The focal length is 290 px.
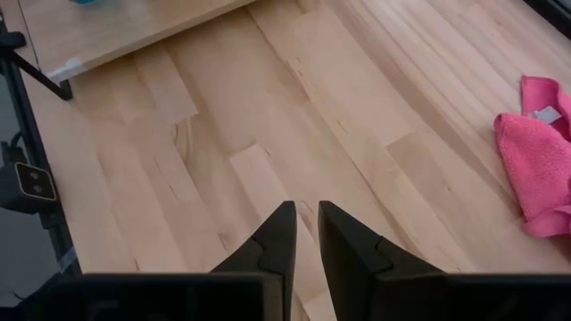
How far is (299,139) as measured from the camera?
369mm

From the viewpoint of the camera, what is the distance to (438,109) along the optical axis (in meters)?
0.39

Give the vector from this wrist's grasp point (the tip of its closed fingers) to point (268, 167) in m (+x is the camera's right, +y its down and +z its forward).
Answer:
(-0.028, -0.012, 0.247)

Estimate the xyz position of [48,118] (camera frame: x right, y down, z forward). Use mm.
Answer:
(-314, -59, 383)

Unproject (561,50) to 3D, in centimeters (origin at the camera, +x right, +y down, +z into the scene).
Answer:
(40.8, -16.4, 42.1)

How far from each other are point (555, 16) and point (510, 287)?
598 millimetres

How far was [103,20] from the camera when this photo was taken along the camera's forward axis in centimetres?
38.4

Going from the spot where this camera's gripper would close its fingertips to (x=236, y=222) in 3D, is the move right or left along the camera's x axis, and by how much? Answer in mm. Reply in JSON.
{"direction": "left", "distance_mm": 63}

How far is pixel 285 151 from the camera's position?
0.36 meters

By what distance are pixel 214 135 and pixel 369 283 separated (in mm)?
332

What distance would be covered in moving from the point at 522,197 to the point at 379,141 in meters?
0.17

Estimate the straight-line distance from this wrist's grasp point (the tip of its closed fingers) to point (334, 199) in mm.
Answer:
238

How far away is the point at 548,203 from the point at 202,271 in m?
0.39

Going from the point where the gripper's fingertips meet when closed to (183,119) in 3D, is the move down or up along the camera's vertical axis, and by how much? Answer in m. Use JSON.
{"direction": "up", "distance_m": 0.075}

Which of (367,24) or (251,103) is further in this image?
(367,24)

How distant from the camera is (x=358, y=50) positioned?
1.383 feet

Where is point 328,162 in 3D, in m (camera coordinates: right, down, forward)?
(0.057, 0.001, 0.358)

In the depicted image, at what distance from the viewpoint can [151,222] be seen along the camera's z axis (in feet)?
1.09

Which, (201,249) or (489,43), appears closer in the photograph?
(201,249)

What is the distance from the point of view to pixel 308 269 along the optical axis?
0.31m

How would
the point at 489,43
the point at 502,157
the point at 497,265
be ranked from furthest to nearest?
1. the point at 489,43
2. the point at 502,157
3. the point at 497,265

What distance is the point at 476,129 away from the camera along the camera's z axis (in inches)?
14.78

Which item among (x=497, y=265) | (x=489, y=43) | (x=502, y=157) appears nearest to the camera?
(x=497, y=265)

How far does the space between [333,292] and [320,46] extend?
39.7cm

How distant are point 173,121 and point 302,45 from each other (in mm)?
214

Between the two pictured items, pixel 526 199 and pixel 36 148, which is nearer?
pixel 526 199

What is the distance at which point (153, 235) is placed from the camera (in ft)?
1.07
